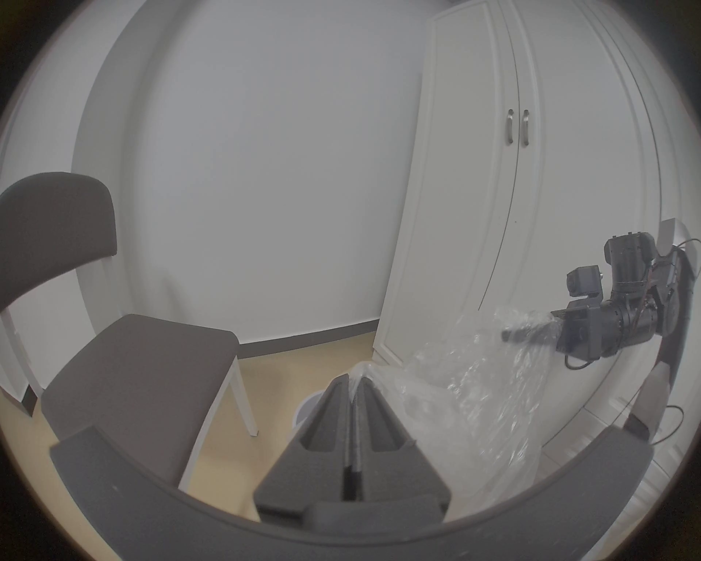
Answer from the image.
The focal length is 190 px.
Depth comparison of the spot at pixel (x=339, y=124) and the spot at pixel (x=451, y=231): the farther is the spot at pixel (x=339, y=124).
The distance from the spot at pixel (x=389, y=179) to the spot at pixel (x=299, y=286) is 68.5 cm.
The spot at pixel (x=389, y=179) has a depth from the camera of 86.4 cm.
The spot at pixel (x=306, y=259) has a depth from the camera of 81.1 cm.
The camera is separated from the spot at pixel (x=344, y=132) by 66.9 cm.
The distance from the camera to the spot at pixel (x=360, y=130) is 69.6 cm.
